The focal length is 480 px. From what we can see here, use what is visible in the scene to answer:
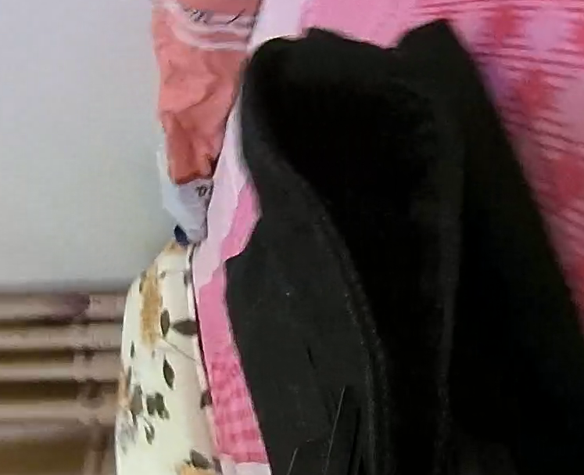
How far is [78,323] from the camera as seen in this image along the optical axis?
1.22m

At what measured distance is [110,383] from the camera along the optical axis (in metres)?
1.19

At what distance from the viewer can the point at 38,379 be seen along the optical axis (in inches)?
44.58

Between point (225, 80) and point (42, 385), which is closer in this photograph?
point (225, 80)

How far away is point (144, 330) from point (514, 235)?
0.95m

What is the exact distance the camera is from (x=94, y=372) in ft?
3.87

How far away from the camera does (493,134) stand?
0.12 meters

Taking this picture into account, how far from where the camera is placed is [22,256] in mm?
1097

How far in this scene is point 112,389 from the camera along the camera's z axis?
1184 millimetres

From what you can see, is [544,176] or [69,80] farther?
[69,80]

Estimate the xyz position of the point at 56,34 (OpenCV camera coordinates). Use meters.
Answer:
(-0.359, -0.293, 0.599)

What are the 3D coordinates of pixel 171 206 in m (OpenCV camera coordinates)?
(-0.207, -0.053, 0.802)

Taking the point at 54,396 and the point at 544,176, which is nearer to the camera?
the point at 544,176

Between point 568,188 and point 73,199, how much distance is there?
101.4 centimetres

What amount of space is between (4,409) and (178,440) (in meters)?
0.64

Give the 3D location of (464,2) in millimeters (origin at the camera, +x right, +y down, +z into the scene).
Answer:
(53, -79, 138)

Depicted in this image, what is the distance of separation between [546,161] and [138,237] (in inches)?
43.99

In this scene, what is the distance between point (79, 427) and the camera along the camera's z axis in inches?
44.68

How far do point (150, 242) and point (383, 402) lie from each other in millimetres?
1140

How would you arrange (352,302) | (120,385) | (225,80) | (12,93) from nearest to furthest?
(352,302)
(225,80)
(12,93)
(120,385)

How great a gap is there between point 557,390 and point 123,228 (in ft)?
3.59

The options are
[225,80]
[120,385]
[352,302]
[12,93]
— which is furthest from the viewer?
[120,385]

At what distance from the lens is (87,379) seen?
1179 millimetres
